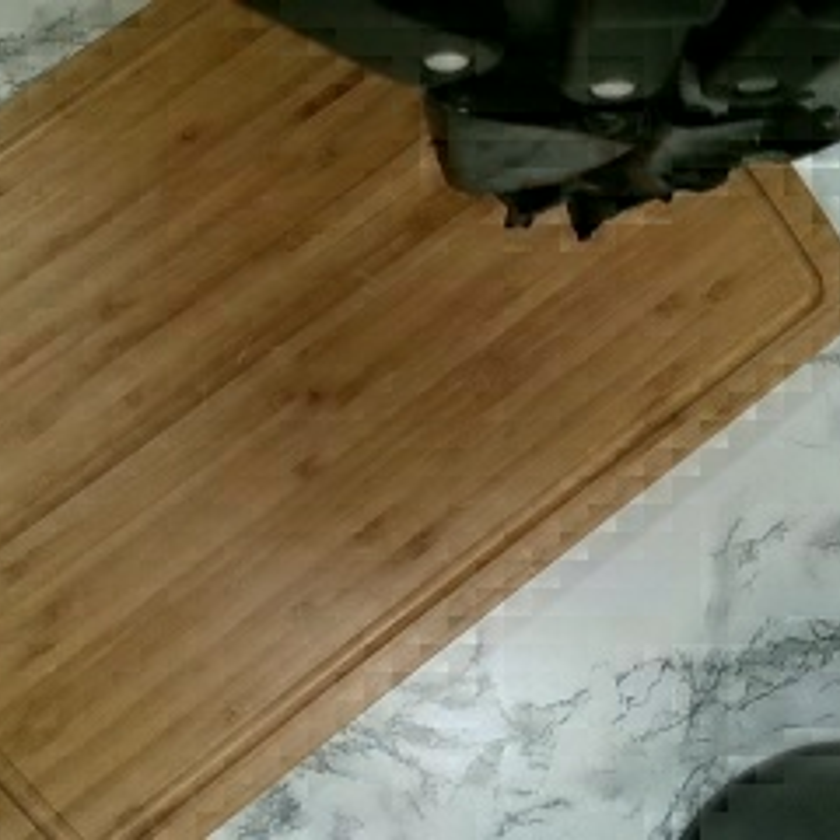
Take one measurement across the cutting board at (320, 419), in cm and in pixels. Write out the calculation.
Real span ≈ 29.4 cm
Opposite edges: (50, 72), (476, 619)
Span in pixels = √((476 − 50)² + (619 − 72)²) = 693 px
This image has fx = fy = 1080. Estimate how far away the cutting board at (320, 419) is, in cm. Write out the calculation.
Depth = focal length × real span ÷ span in pixels = 1080 × 29.4 ÷ 693 = 45.8 cm
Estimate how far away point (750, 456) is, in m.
0.43
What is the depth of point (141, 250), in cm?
45.1
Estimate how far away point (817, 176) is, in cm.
46.7
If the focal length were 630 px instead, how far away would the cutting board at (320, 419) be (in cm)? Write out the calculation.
Depth = focal length × real span ÷ span in pixels = 630 × 29.4 ÷ 693 = 26.7 cm
